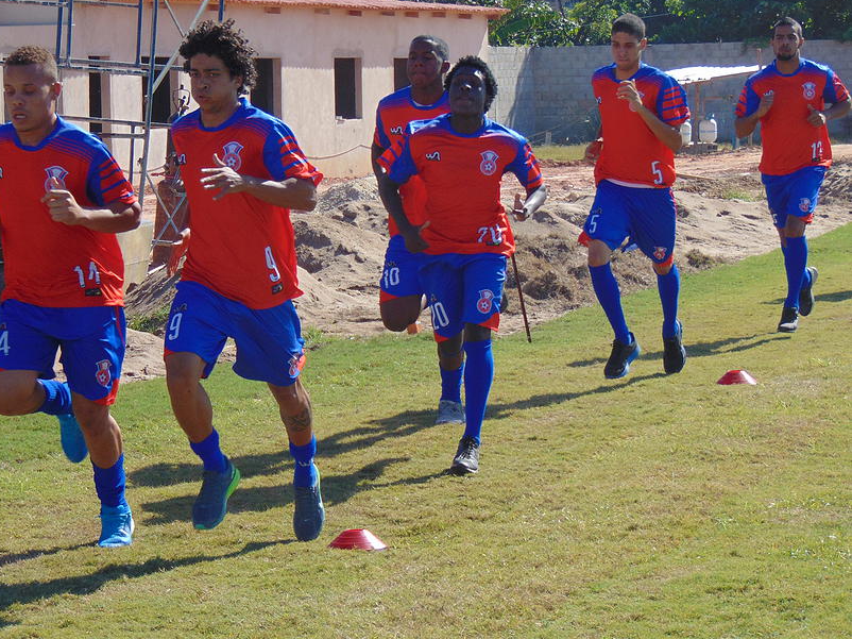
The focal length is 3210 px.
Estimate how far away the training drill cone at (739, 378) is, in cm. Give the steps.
Endpoints: (717, 381), (756, 381)
Actual span ~ 19.4 cm
Span in pixels = 756 - 717 = 39 px
Distance = focal length * actual span / span in pixels = 3210 * 19.4 / 39 = 1596.8 cm
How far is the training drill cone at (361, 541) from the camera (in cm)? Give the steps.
Endpoints: (329, 543), (387, 546)
Actual span ~ 19.3 cm
Span in pixels = sqrt((387 - 329)**2 + (546 - 543)**2) = 58 px
Distance = focal length * actual span / span in pixels = 3210 * 19.3 / 58 = 1068.2 cm
